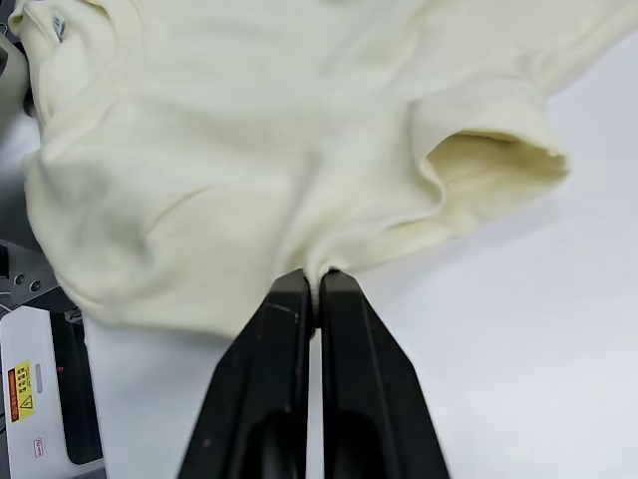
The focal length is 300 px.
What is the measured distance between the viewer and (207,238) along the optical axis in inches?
5.01

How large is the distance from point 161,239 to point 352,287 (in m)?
0.090

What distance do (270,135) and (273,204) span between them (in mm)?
41

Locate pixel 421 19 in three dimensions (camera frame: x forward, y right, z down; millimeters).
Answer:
(165, 57, -130)

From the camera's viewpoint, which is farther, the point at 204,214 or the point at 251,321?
the point at 204,214

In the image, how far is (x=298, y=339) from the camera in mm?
64

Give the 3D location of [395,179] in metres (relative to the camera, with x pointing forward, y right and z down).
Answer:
(0.127, 0.033, -0.033)

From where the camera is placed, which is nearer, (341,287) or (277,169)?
(341,287)

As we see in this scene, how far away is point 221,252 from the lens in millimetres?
125

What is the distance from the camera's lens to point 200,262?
12.6cm

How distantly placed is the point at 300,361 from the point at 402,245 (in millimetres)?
77

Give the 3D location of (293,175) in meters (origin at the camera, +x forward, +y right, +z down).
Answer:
(0.133, -0.011, -0.036)

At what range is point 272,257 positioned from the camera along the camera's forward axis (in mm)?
120

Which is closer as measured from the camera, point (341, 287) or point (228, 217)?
point (341, 287)

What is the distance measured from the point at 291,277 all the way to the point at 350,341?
30mm

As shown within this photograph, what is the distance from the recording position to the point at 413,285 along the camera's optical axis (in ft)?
0.413

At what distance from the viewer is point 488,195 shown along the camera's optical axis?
0.432 ft

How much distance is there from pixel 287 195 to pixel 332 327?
0.076 m

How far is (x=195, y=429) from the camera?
0.178ft

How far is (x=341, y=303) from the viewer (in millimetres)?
72

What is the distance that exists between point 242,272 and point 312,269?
0.130 ft
